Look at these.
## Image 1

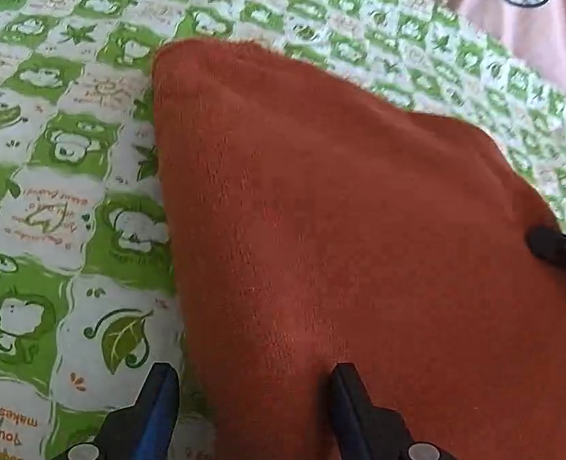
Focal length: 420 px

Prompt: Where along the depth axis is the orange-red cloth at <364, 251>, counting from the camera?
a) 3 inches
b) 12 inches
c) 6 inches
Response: c

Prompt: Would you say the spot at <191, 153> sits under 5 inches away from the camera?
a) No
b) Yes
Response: a

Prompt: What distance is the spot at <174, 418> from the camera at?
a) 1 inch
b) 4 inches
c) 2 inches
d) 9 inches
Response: b

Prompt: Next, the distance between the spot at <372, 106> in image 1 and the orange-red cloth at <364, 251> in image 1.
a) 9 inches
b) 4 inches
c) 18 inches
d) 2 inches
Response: b

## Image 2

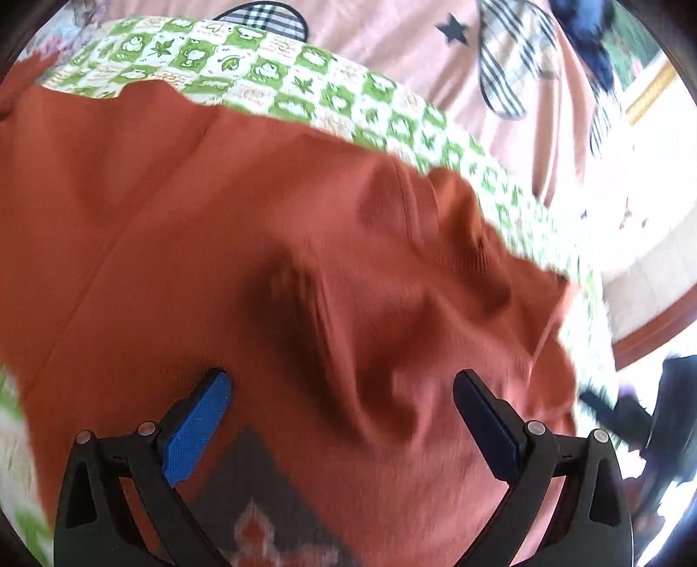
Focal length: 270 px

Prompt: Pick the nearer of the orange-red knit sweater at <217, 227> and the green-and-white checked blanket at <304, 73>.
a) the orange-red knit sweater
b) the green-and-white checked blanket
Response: a

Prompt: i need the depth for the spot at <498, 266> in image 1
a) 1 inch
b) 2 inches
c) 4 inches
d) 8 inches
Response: d

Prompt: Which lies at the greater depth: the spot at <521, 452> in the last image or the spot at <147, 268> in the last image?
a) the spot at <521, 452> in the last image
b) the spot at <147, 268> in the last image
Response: b

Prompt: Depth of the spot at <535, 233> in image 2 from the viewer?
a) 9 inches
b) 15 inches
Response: b

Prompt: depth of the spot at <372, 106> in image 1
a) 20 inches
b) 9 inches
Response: b

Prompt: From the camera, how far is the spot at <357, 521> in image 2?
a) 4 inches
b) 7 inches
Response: a

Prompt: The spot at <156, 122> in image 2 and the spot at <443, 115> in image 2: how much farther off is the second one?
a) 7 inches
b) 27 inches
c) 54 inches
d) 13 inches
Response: a

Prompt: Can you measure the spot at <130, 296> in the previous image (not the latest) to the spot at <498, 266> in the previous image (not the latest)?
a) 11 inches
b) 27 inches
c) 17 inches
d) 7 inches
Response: d

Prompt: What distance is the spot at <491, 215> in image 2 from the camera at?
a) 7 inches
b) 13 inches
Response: b

